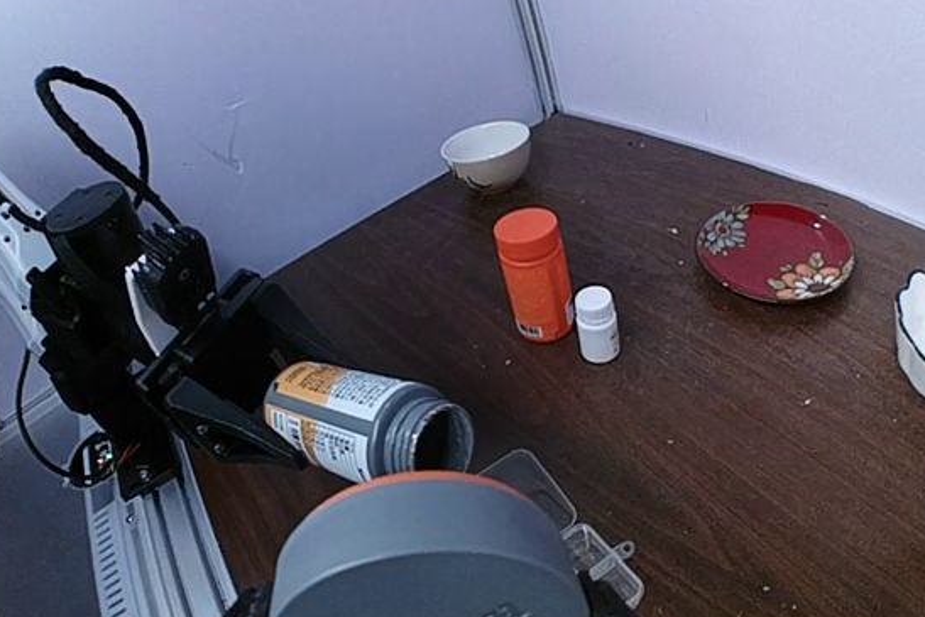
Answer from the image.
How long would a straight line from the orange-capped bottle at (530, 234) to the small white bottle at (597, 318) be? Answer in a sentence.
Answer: The 3D distance between the orange-capped bottle at (530, 234) and the small white bottle at (597, 318) comes to 8.3 cm.
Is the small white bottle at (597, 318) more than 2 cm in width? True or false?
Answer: true
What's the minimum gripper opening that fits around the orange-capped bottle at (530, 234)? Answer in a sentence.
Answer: The true width of the orange-capped bottle at (530, 234) is 5.1 cm.
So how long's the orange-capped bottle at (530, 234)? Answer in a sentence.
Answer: In the real world, the longest dimension of the orange-capped bottle at (530, 234) is about 11.5 cm.
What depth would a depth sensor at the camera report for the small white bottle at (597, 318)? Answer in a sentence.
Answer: Looking through the camera, the small white bottle at (597, 318) is about 42.7 cm away.
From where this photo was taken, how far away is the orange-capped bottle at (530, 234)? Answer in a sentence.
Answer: The estimated depth of the orange-capped bottle at (530, 234) from the camera is 43.4 cm.
